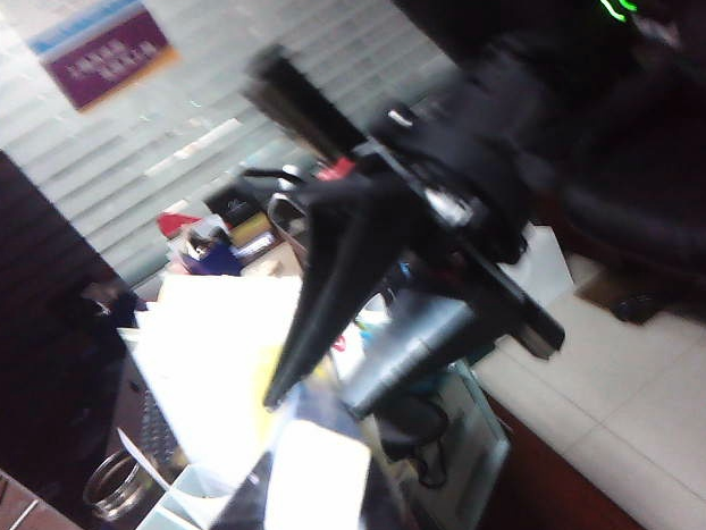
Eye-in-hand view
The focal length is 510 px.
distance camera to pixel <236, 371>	14.3 inches.
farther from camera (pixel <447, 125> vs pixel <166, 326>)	Pixel <166, 326>.
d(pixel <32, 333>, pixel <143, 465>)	9.9 inches.
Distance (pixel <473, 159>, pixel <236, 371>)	9.5 inches.
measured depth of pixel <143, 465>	24.5 inches.
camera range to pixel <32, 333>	28.0 inches.
